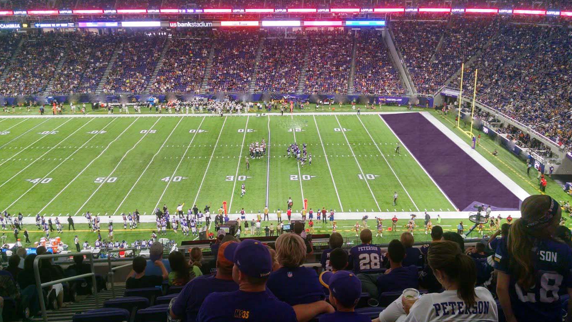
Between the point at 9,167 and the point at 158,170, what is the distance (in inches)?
431

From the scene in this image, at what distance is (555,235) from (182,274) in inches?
185

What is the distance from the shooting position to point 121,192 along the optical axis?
30.2 meters

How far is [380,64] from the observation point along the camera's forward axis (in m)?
56.5

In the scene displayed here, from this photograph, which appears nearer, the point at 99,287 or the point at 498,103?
the point at 99,287

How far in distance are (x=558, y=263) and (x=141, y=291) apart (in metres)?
5.33

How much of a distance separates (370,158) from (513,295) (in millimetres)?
31644

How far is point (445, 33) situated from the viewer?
2316 inches

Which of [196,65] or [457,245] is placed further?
[196,65]

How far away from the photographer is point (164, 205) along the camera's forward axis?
88.2 ft

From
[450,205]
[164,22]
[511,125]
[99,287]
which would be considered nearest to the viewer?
[99,287]

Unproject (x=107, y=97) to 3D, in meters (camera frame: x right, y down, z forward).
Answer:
(-19.48, -6.90, 52.16)

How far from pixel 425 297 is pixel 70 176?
32923 millimetres

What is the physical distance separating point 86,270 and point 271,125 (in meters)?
35.2

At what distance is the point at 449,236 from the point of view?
7.65 metres

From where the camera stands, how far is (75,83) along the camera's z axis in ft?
179

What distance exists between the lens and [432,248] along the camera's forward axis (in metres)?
3.95

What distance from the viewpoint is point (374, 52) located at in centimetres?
5877

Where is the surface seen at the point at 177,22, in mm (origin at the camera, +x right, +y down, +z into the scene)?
(-13427, -17131, 59071)

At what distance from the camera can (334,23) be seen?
59313 mm

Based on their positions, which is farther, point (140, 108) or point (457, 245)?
point (140, 108)

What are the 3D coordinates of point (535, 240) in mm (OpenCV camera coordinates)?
(2205, 706, 4278)

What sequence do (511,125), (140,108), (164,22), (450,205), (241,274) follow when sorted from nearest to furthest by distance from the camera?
(241,274) < (450,205) < (511,125) < (140,108) < (164,22)
